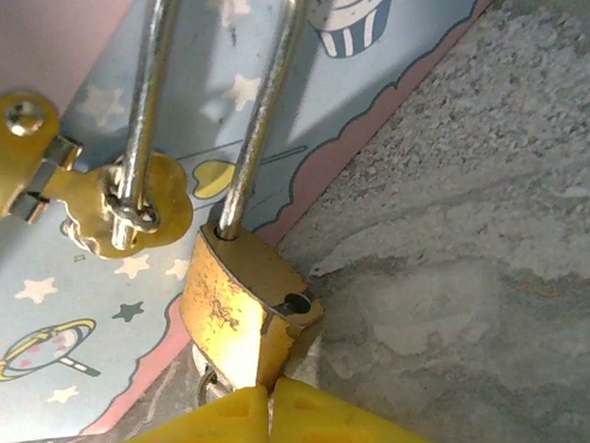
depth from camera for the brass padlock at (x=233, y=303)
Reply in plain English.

Measured from the camera, the brass padlock at (x=233, y=303) is 3.5in away.

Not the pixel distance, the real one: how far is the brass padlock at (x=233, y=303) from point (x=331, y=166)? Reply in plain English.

Measured in 3D, the distance from the brass padlock at (x=233, y=303) to point (x=331, y=166) is 1.5in.

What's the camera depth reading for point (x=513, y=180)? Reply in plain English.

The distance between the lens and point (x=513, y=180) is 3.3in.

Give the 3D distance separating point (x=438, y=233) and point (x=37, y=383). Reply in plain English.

Point (x=37, y=383) lies at a distance from point (x=438, y=233) of about 3.7in.

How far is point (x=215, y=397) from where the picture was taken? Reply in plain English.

The estimated depth of point (x=215, y=397) from the camera is 4.4in.

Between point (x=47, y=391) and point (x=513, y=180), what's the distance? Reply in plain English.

The vector from point (x=47, y=391) to point (x=513, y=180) has a length of 4.4in.

